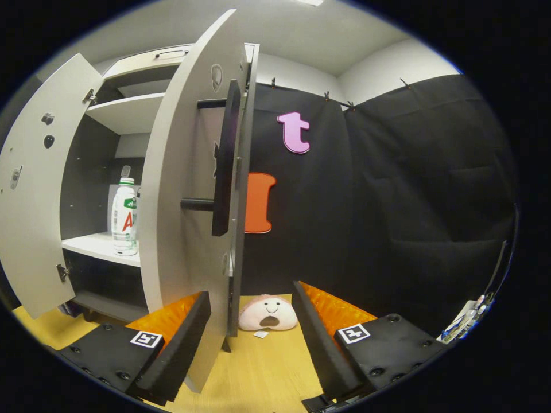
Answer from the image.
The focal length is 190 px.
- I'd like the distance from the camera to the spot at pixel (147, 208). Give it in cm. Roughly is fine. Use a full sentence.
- In camera coordinates, the spot at pixel (147, 208) has a depth of 9 centimetres.
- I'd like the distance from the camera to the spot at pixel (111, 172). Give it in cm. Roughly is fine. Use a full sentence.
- In camera coordinates, the spot at pixel (111, 172) has a depth of 49 centimetres.
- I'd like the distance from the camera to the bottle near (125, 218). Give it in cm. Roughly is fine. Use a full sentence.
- In camera coordinates, the bottle near (125, 218) has a depth of 31 centimetres.
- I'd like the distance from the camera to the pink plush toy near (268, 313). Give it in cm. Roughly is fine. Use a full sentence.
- In camera coordinates, the pink plush toy near (268, 313) has a depth of 55 centimetres.
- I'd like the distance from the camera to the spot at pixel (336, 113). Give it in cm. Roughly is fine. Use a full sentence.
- In camera coordinates, the spot at pixel (336, 113) has a depth of 101 centimetres.
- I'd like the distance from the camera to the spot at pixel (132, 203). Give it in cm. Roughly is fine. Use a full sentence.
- In camera coordinates, the spot at pixel (132, 203) has a depth of 33 centimetres.
